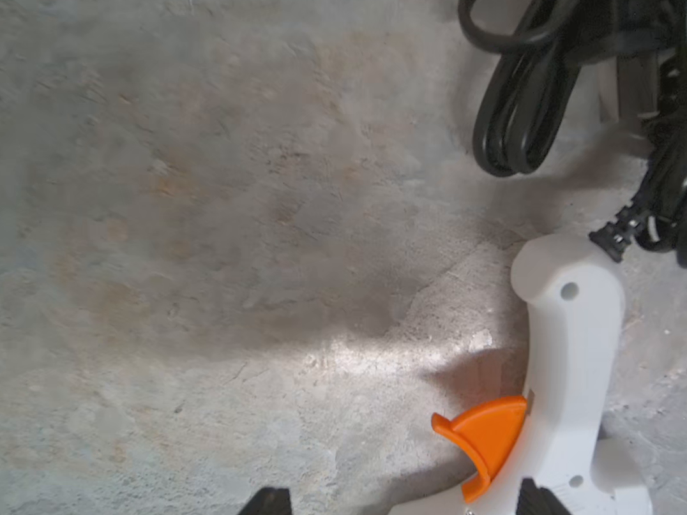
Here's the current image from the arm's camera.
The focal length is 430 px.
farther from lens, the point at (x=663, y=2) or the white glue gun at (x=560, y=389) = white glue gun at (x=560, y=389)
further back: the point at (x=311, y=440) or the point at (x=308, y=115) = point at (x=311, y=440)
depth reading for the point at (x=65, y=22) (m) = 0.129
Distance (the point at (x=214, y=500), the point at (x=308, y=229)) (m) = 0.099
